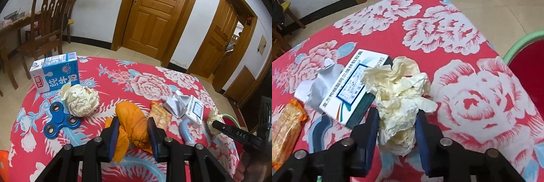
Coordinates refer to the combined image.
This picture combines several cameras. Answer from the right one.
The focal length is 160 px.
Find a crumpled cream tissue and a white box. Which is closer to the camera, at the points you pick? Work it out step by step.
Crumpled cream tissue: pixel (400, 99), depth ≈ 12.3 cm
White box: pixel (356, 88), depth ≈ 16.3 cm
Comparison: 12.3 < 16.3
Closer to the camera: crumpled cream tissue
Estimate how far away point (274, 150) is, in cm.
14.5
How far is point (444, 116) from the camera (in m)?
0.14
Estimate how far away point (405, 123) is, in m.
0.11
